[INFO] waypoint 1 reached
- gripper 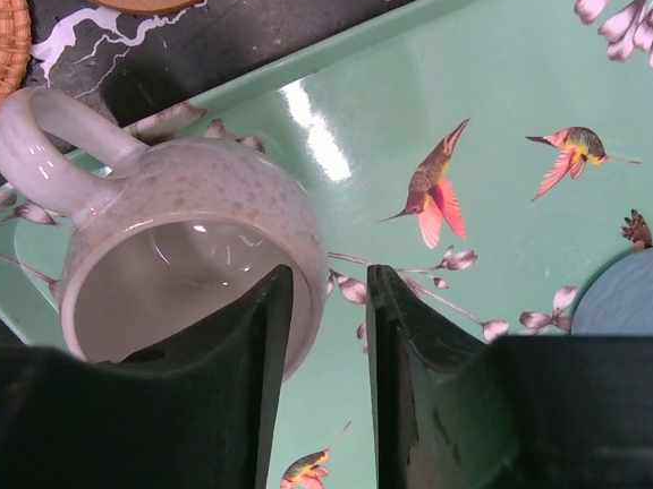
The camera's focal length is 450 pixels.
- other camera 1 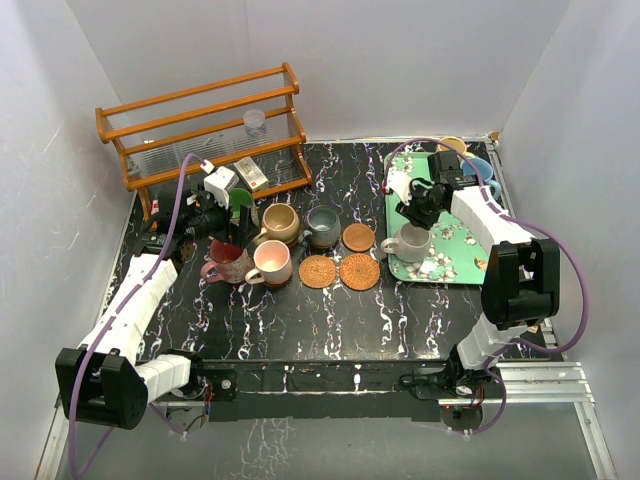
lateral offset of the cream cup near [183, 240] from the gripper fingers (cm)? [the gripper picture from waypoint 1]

Left by 6.7 centimetres.

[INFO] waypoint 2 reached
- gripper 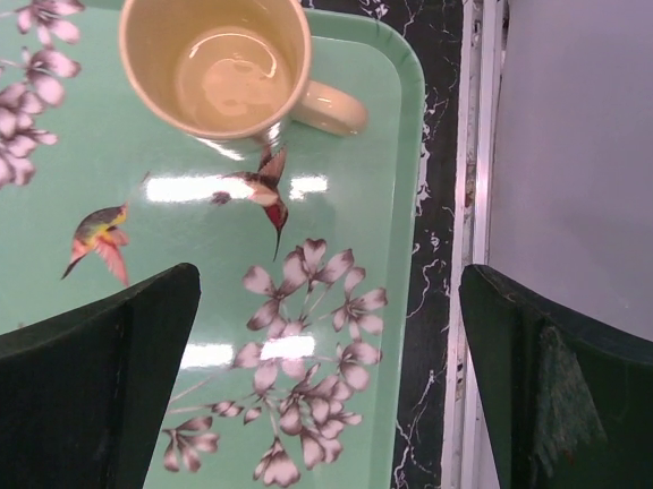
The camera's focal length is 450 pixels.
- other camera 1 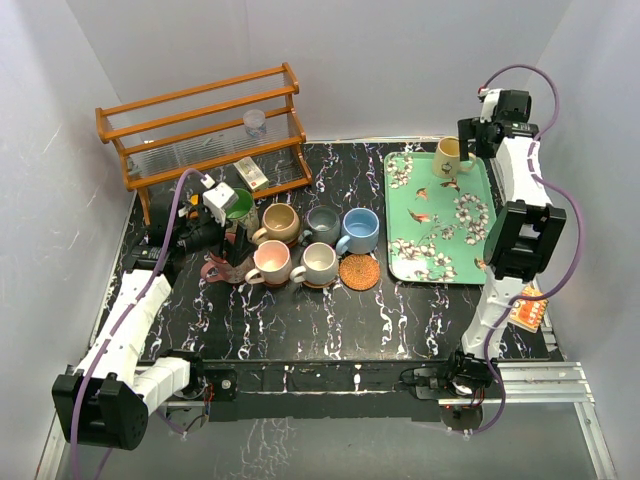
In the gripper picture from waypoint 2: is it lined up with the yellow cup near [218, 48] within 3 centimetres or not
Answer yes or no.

No.

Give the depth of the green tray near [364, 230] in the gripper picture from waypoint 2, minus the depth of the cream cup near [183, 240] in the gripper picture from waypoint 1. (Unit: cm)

11.0 centimetres.

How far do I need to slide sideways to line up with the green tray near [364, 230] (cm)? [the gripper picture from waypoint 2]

Right by 1.7 centimetres.

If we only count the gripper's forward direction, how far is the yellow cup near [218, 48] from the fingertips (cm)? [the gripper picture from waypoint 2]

~17.5 centimetres.

